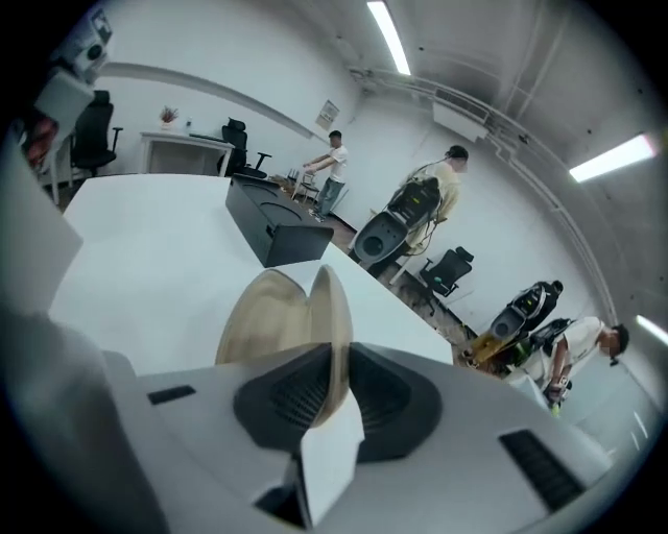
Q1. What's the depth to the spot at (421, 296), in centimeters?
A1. 248.3 cm.

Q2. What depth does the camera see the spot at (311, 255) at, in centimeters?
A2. 32.6 cm.

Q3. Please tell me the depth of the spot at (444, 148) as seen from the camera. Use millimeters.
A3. 2249 mm.

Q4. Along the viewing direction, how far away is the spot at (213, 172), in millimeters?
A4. 1886 mm.

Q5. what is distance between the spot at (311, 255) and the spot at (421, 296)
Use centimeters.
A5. 265.6 cm.

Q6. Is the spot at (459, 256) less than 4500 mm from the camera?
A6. Yep.

